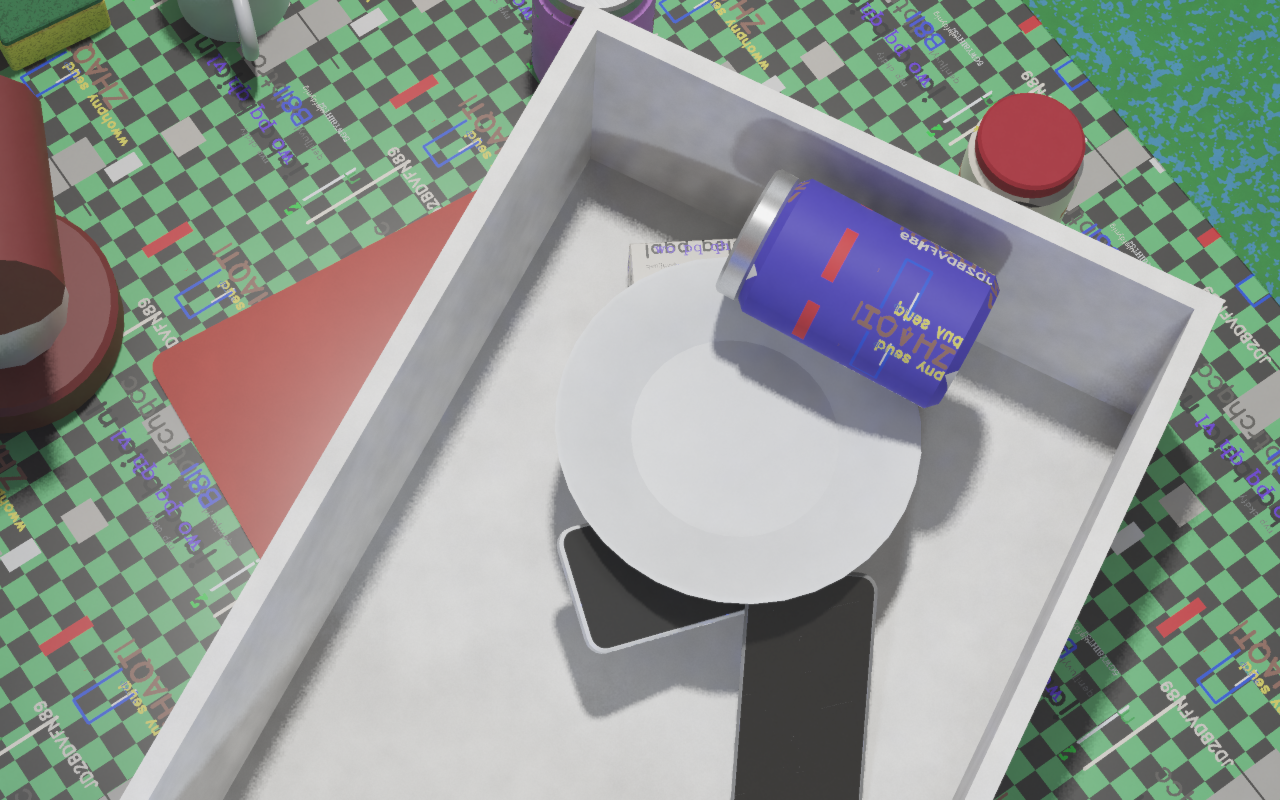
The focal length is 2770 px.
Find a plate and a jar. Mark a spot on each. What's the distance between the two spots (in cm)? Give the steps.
Plate: at (728, 445), depth ≈ 160.4 cm
Jar: at (858, 287), depth ≈ 153.7 cm
Difference across the image ≈ 11.3 cm
Depth difference = 160.4 - 153.7 = 6.7 cm
Distance = √(difference across the image² + depth difference²) = √(11.3² + 6.7²) = 13.1 cm
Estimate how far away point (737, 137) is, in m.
1.623
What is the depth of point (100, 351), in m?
1.653
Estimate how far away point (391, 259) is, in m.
1.718
